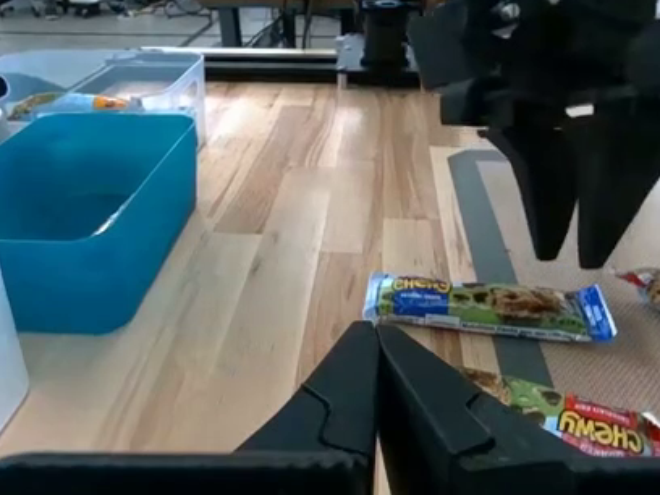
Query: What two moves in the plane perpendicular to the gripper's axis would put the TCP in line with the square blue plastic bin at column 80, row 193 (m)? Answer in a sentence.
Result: Move the gripper 0.221 m left and 0.039 m down.
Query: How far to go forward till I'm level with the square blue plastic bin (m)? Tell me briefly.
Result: Approx. 0.326 m.
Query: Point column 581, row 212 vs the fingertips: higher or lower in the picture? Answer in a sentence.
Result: Point column 581, row 212 is higher in the picture.
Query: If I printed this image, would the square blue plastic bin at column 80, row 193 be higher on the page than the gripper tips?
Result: Yes.
